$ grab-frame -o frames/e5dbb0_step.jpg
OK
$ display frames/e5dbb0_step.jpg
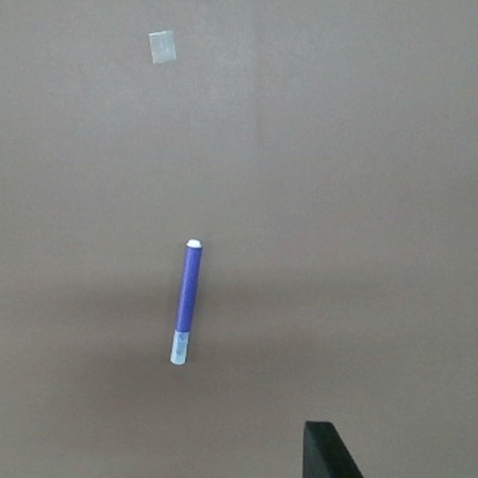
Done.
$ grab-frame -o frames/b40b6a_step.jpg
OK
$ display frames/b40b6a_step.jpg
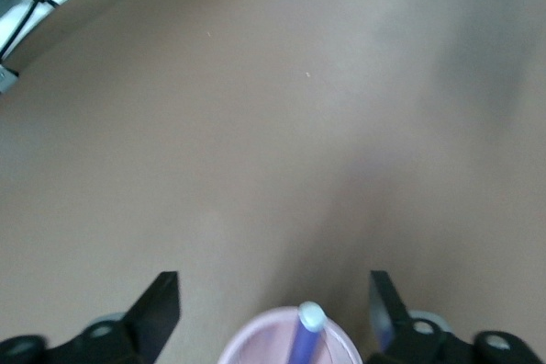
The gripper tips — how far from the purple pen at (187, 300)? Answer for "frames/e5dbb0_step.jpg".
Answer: 411 mm.
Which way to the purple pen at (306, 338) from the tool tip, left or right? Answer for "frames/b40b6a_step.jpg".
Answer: Right.
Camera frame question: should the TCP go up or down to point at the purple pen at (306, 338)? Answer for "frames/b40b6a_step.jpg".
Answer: Down.
